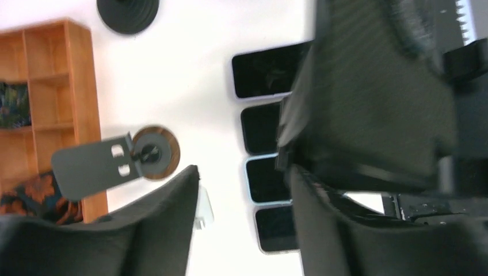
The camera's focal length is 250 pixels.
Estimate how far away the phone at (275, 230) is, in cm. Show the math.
Actual size ≈ 6.9 cm
Endpoints: (272, 207), (279, 251)
Apparent size = √((279 - 272)² + (251 - 207)²) = 45 px
Depth = focal length · actual size / apparent size = 250 · 6.9 / 45 = 38.3 cm
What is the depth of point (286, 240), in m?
0.377
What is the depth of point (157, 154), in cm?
41.3
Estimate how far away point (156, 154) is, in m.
0.413
